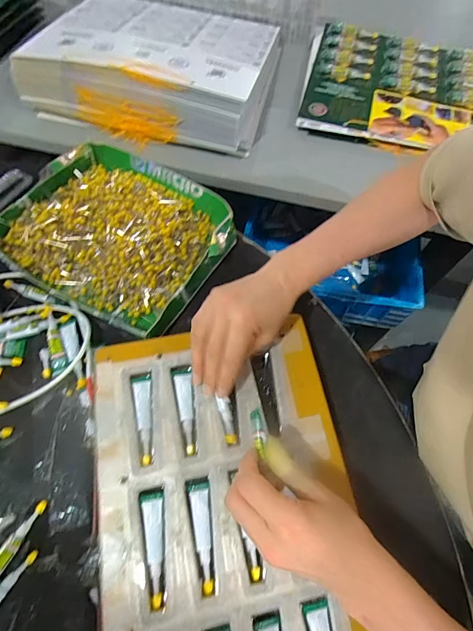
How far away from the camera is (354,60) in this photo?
2.152ft

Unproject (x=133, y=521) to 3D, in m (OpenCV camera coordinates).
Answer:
(-0.090, 0.181, 0.321)

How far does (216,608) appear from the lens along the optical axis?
0.293m

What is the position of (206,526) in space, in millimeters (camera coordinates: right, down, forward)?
(-25, 188, 320)

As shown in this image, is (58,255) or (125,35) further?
(125,35)

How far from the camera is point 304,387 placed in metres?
0.375

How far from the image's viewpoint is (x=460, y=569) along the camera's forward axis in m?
0.345

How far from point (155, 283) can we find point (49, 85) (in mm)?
334

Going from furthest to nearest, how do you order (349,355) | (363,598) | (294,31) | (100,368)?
(294,31) > (349,355) > (100,368) > (363,598)

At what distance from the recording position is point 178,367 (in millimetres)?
385

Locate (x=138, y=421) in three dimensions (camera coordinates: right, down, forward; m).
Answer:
(-0.094, 0.105, 0.359)

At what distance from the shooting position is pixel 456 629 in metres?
0.237

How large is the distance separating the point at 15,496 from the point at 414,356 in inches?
20.19

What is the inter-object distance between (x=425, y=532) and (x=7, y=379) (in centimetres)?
47.4

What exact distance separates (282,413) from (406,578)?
0.529 feet

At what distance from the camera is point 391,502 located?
365 millimetres

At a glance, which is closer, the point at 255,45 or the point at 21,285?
the point at 21,285

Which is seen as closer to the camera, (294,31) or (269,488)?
(269,488)

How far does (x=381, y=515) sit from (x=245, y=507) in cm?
17.7

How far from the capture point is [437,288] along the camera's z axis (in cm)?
72.9

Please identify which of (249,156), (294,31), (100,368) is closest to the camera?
(100,368)

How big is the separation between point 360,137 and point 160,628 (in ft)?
2.183

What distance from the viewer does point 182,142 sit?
0.548 meters
